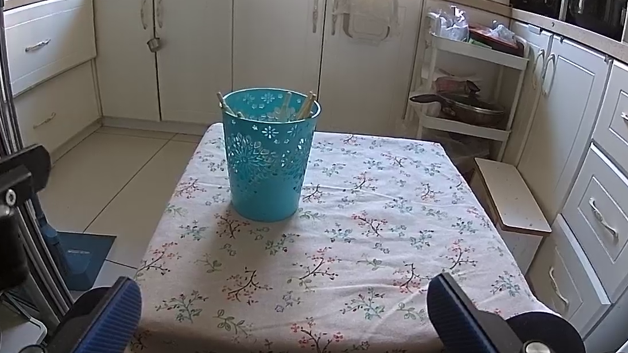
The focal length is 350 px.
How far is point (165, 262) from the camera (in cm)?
41.0
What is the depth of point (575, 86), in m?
0.688
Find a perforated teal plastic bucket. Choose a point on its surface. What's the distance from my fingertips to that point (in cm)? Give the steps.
Where the fingertips would meet: at (288, 279), depth ≈ 12.9 cm
Perforated teal plastic bucket: at (271, 156), depth ≈ 43.3 cm
Ahead = object depth - fingertip depth = 43.3 - 12.9 = 30.4 cm
Right of the fingertips ≈ -1.9 cm
Down from the fingertips ≈ -6.8 cm
Straight-line distance = sqrt(ahead^2 + right^2 + down^2) = sqrt(30.4^2 + (-1.9)^2 + (-6.8)^2) = 31.2 cm
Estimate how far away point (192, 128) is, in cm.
160.9
